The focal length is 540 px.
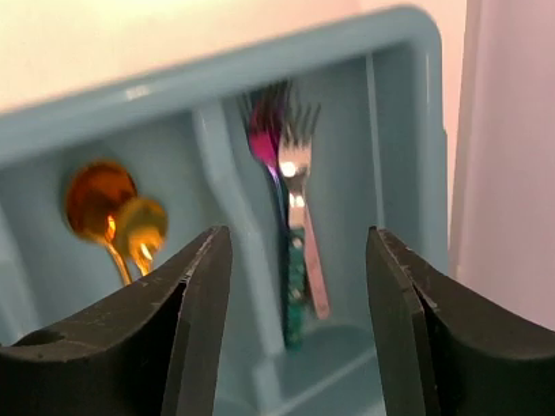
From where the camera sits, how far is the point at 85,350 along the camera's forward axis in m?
0.067

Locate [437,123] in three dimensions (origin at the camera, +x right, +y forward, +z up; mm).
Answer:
(99, 326, 53)

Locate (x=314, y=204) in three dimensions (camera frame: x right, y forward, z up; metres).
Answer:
(0.028, 0.403, 0.003)

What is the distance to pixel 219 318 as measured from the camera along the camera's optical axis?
0.445 feet

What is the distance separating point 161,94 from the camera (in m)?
0.229

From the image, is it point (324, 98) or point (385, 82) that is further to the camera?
point (324, 98)

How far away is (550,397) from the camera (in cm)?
4.7

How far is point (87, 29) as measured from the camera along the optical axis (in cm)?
28.9

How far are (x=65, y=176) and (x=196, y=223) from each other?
0.270 ft

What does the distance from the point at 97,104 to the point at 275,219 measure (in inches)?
7.84

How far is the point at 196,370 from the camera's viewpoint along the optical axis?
0.356 ft

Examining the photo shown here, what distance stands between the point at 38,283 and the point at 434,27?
10.72 inches

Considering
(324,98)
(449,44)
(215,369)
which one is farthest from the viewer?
(449,44)

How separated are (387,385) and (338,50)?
0.192 m

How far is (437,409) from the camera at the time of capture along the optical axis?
7.5 centimetres

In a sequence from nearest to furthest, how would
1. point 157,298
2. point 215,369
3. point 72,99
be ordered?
point 157,298, point 215,369, point 72,99

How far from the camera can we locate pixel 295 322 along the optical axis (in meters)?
0.435

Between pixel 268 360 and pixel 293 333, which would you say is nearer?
pixel 268 360

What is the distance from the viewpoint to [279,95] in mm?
342

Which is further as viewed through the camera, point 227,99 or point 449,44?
point 449,44

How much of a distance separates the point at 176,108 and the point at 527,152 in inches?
13.58

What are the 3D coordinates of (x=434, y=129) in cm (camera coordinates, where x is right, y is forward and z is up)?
(9.8, 32.7, 4.9)

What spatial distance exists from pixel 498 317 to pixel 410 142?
0.264 m
